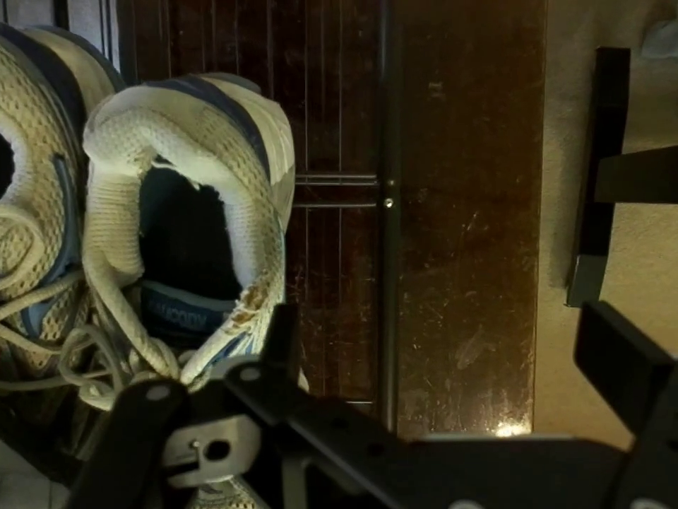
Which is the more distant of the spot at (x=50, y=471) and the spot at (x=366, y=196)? The spot at (x=366, y=196)
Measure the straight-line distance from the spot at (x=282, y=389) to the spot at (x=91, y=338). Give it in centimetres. ~16.8 cm
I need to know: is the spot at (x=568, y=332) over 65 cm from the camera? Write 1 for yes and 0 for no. 1
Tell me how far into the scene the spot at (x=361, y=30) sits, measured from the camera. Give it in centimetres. ~58.6 cm
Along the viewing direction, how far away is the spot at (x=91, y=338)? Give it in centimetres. ~24.1 cm
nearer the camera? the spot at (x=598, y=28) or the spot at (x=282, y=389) The spot at (x=282, y=389)
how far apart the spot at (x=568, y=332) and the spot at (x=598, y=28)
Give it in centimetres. ~79.0 cm
